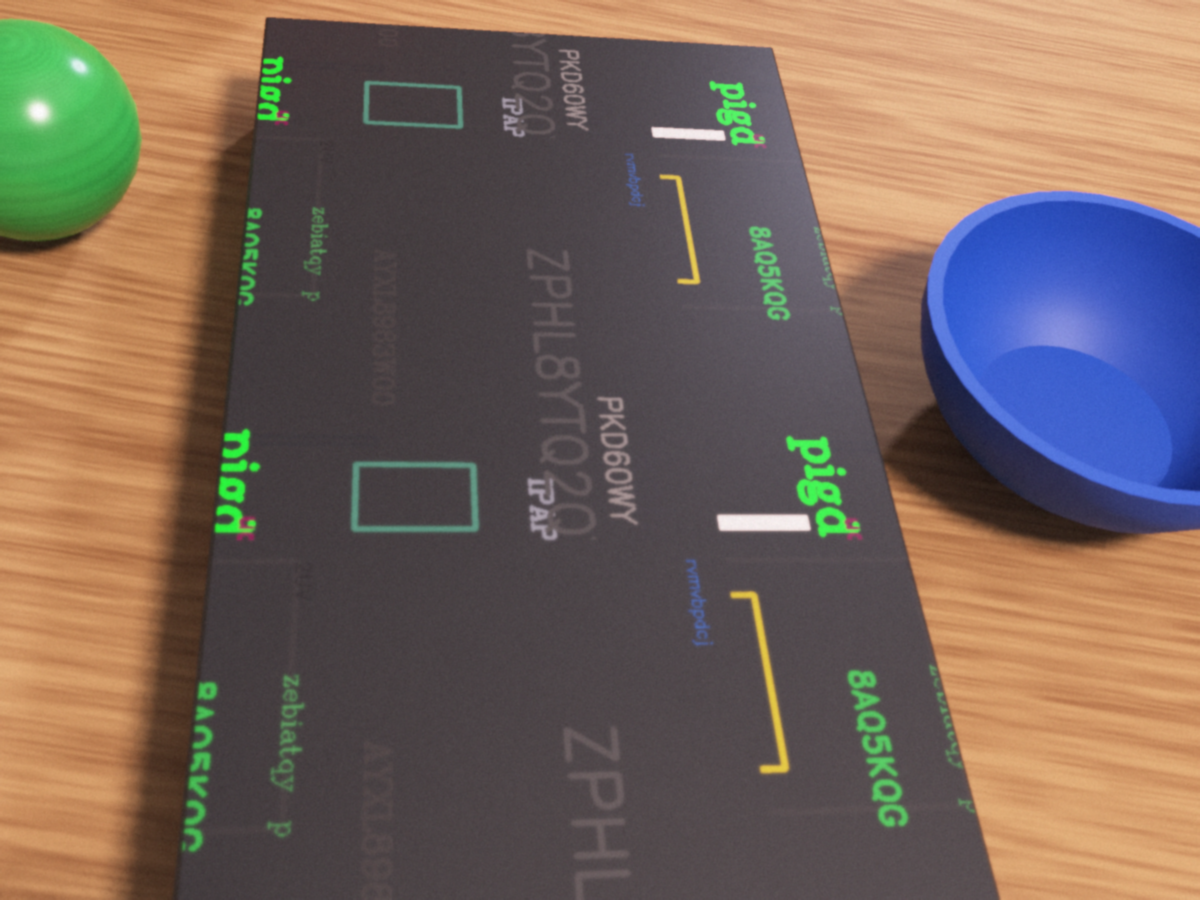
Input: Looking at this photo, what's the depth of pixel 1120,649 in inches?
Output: Around 9.8 inches.
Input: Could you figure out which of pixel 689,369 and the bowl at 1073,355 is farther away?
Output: The bowl at 1073,355.
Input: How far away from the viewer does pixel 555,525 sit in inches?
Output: Around 8.5 inches.
